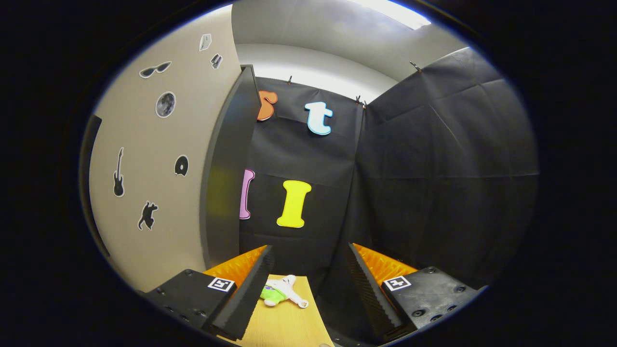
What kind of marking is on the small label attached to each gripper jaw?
A black-and-white square marker
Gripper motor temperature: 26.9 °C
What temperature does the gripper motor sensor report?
The gripper motor temperature is 26.9 °C.
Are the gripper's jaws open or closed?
Open
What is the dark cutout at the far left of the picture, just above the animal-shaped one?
It is a guitar-shaped cutout.
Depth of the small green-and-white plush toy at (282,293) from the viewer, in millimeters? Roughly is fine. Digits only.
394
